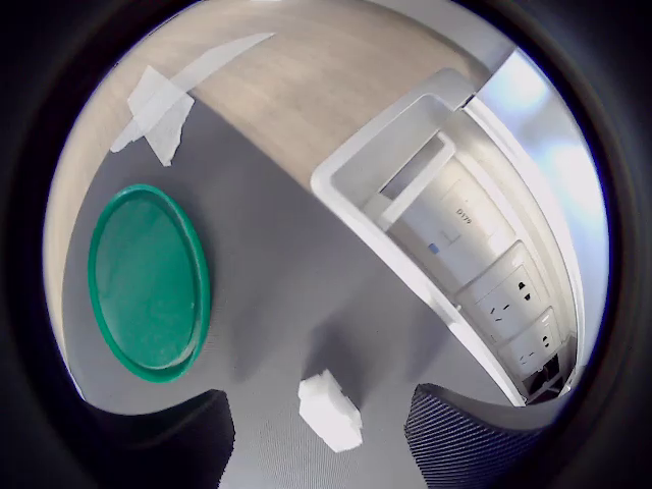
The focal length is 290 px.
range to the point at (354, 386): 9.2 cm.
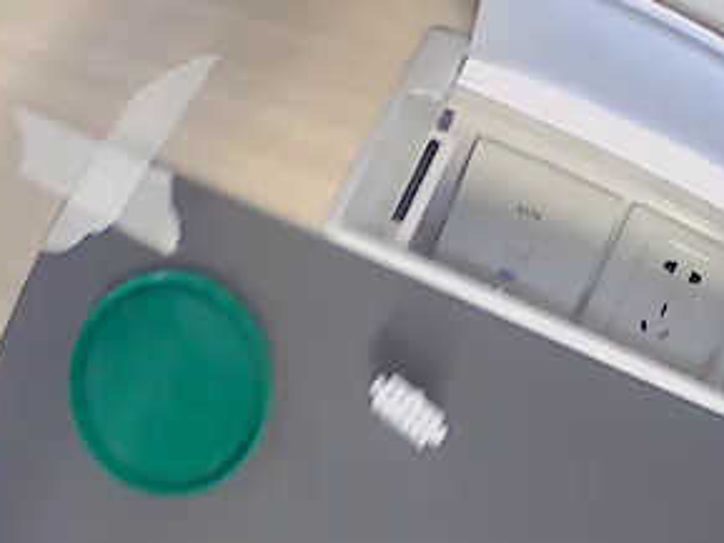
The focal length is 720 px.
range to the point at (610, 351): 26.4 cm.
